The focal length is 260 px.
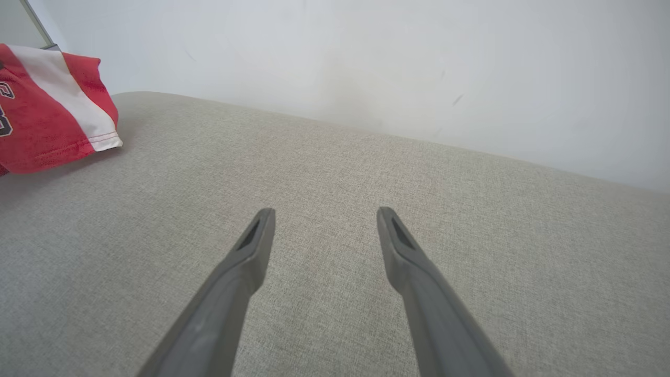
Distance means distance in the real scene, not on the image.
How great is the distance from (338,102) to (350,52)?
0.094 m

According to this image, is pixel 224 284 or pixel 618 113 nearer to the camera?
pixel 224 284

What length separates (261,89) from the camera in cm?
53.6

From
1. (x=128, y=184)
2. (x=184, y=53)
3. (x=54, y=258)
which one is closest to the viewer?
(x=54, y=258)

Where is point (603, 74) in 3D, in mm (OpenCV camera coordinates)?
(341, -143, 303)

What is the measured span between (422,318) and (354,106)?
17.72 inches

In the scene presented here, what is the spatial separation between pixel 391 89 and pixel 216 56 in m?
0.371

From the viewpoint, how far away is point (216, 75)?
561mm

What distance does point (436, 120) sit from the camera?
17.04 inches

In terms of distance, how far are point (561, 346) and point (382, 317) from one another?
11.0 cm

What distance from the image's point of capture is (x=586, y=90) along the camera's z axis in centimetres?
32.1

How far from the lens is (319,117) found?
0.527 metres

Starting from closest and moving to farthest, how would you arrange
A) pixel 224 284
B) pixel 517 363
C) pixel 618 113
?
pixel 224 284, pixel 517 363, pixel 618 113

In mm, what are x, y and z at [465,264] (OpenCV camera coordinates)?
(97, 57, 187)

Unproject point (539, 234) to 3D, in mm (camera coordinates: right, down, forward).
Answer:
(173, 39, 210)

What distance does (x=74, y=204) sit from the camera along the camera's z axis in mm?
229

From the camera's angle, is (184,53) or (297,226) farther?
(184,53)

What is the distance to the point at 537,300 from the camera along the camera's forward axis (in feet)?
0.553

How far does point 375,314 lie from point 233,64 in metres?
0.545

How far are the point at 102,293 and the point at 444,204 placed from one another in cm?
27.4

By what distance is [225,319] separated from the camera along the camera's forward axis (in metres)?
0.066

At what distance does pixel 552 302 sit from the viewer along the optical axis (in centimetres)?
16.7
